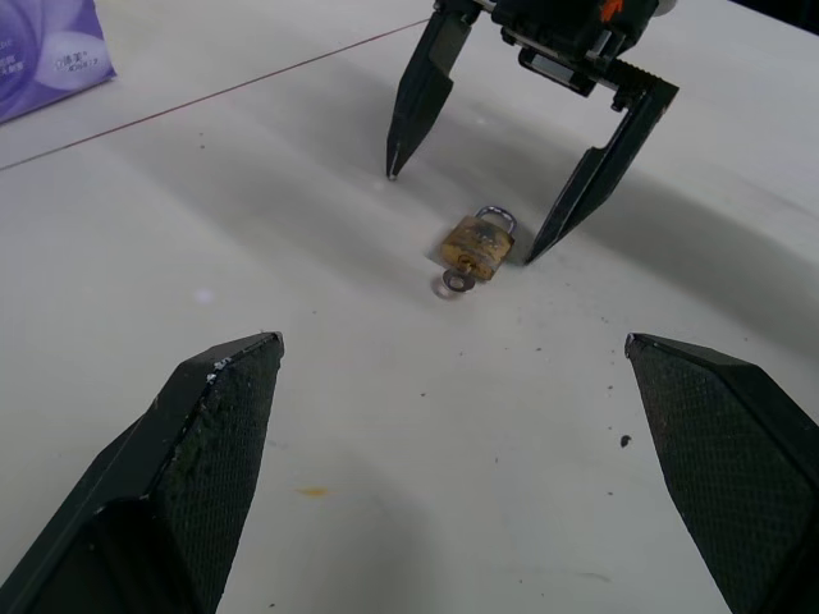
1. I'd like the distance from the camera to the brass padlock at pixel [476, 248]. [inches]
7.7
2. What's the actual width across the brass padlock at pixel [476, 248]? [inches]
0.9
